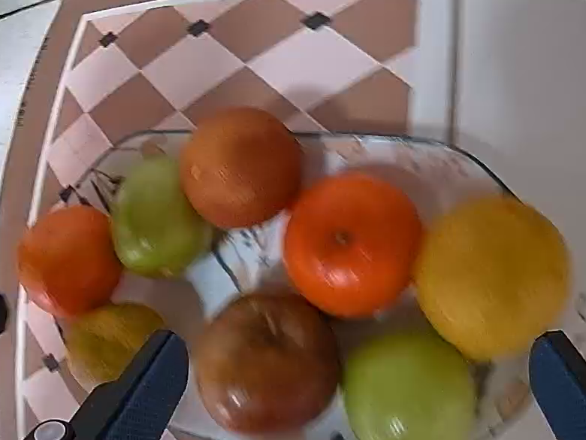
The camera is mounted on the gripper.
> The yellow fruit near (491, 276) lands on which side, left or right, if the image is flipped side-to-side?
left
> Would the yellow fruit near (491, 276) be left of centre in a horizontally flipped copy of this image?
yes
